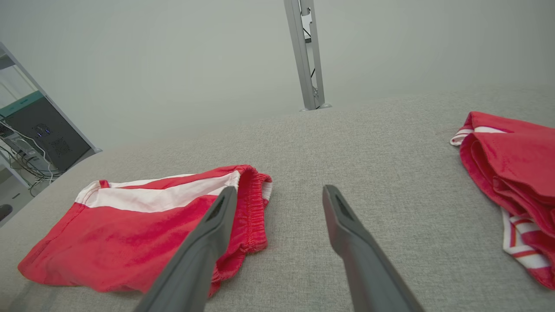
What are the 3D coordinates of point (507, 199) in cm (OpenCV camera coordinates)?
(18.9, 3.8, 16.3)

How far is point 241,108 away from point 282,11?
1.011 ft

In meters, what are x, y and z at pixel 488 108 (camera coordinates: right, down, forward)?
(0.294, -0.063, 0.280)

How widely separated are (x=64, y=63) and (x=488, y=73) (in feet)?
4.133

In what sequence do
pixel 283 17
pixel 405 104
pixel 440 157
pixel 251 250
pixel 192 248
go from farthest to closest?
pixel 283 17 > pixel 405 104 > pixel 440 157 > pixel 251 250 > pixel 192 248

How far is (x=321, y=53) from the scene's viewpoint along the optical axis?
587mm

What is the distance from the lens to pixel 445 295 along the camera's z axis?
0.455ft

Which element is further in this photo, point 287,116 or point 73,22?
point 73,22

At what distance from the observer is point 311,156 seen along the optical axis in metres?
0.282

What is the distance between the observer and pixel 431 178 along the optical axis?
210mm

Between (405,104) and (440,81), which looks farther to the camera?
(440,81)

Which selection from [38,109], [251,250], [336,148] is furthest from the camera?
[38,109]

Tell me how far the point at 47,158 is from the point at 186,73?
1140mm

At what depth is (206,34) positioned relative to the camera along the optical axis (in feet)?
1.922

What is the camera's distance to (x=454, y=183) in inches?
7.82

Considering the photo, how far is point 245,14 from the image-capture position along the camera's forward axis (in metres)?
0.543

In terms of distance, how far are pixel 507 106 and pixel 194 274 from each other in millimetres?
417

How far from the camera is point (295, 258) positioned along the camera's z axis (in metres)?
0.183

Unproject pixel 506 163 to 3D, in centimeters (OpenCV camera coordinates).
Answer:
(19.8, 0.8, 17.2)

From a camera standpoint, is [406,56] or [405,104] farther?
[406,56]

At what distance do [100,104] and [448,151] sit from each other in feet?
3.329

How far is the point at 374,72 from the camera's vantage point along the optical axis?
591 millimetres

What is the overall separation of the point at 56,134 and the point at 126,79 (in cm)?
91.4
